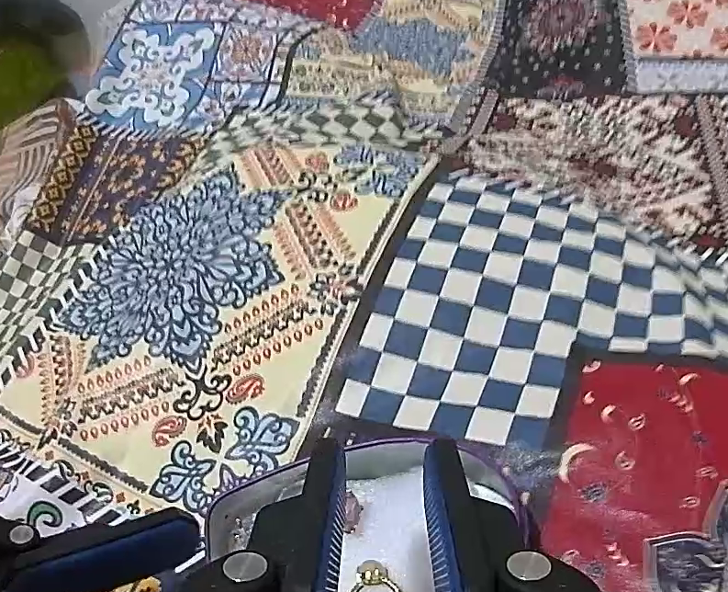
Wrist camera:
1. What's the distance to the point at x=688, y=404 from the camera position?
It's 6.9 inches away.
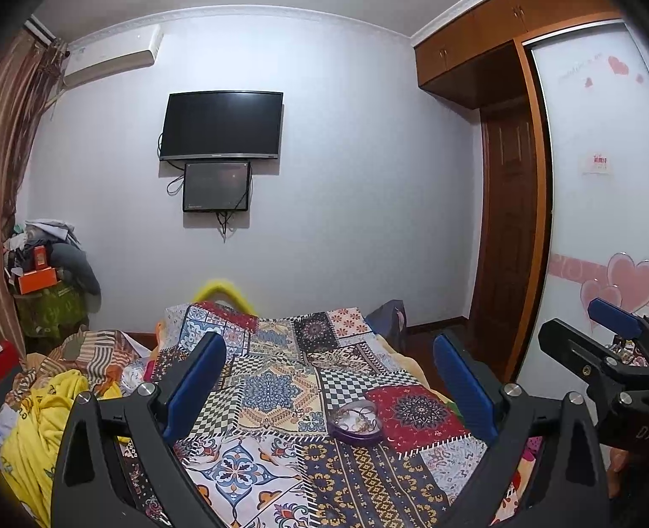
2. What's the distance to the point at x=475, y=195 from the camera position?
It's 78.1 inches away.
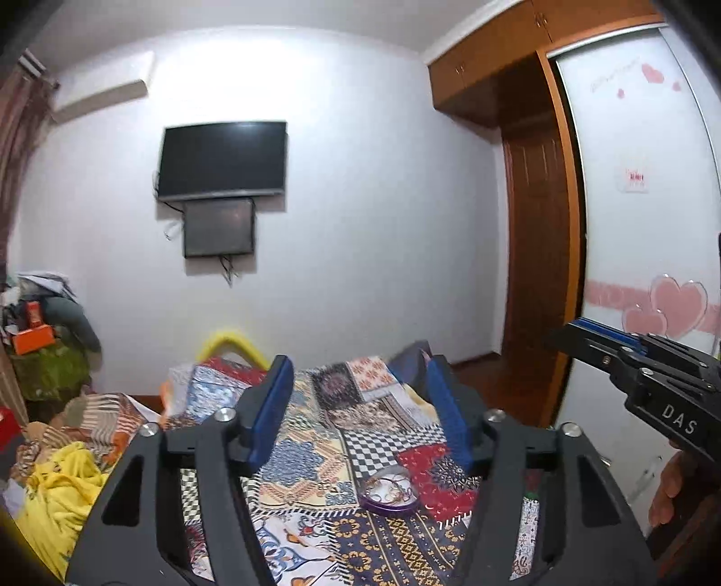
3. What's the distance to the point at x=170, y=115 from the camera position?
It's 42.8 inches away.
